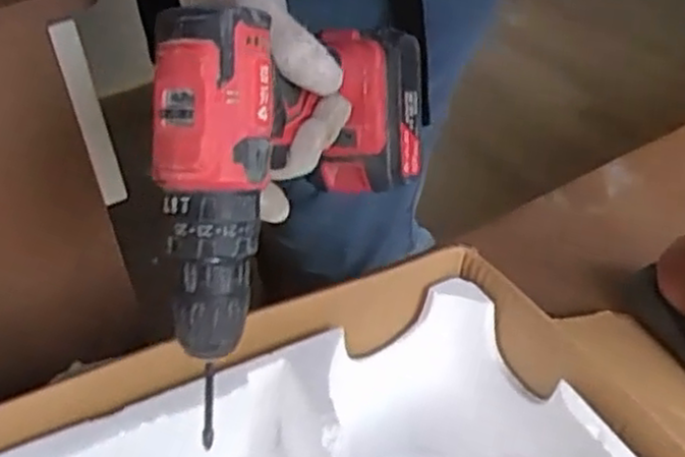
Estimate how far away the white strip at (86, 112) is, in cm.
54.9
